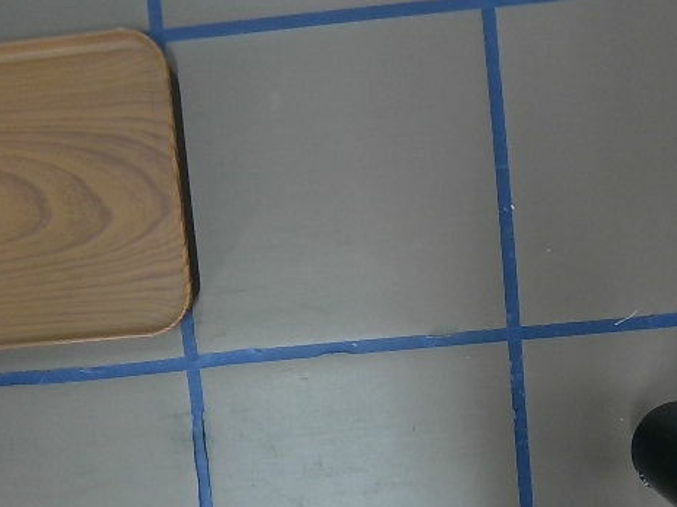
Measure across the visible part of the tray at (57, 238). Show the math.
Actual size ≈ 22.1 cm
Edges: (34, 41), (60, 342)
Size in the image = √((60 - 34)² + (342 - 41)²) = 302 px
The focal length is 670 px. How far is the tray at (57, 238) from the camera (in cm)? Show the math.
Distance = focal length × actual size / size in the image = 670 × 22.1 / 302 = 49.0 cm
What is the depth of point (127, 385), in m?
0.509
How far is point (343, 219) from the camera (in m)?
0.495
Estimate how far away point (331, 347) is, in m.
0.502
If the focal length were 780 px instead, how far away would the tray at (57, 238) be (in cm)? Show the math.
Distance = focal length × actual size / size in the image = 780 × 22.1 / 302 = 57.1 cm
